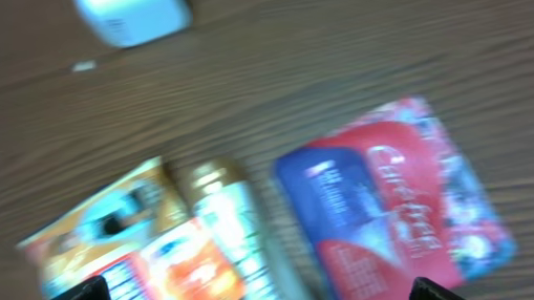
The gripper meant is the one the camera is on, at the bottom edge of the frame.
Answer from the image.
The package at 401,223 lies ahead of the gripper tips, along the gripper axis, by 11.7 cm.
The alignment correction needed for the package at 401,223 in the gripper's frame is 9.4 cm to the right and 5.3 cm down.
